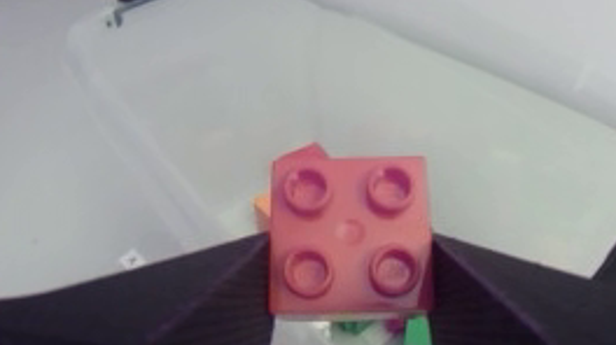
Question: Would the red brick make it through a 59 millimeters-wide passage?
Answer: Yes.

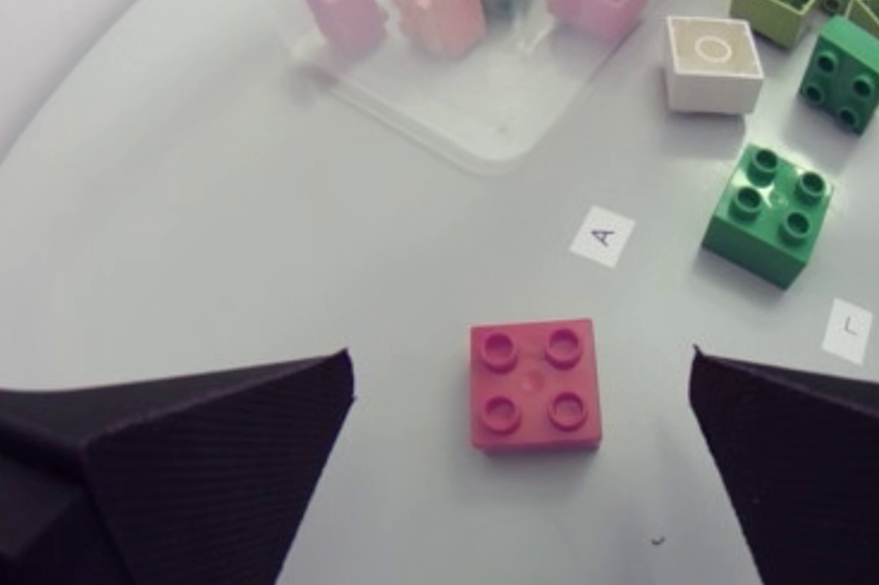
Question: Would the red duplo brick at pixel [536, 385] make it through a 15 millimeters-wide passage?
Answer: No.

